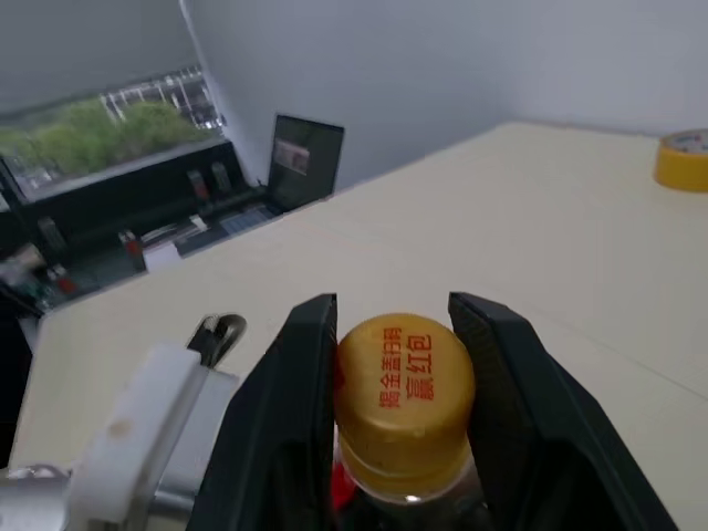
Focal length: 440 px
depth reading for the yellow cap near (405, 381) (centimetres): 7.8
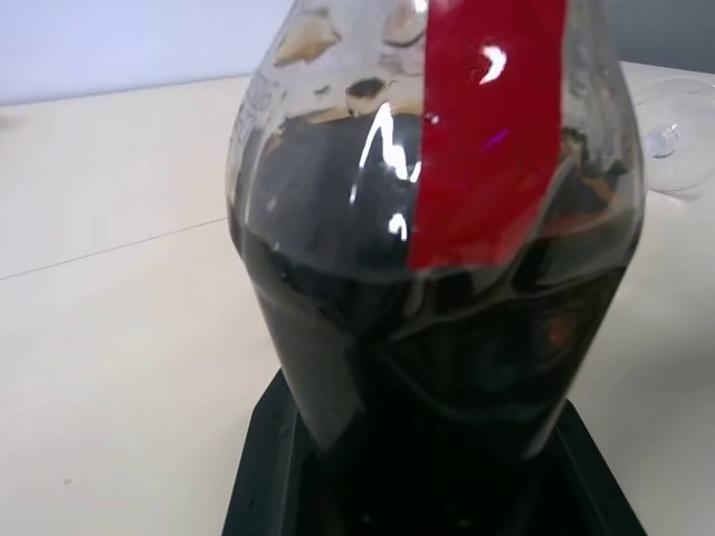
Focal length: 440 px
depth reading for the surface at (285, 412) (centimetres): 6.4
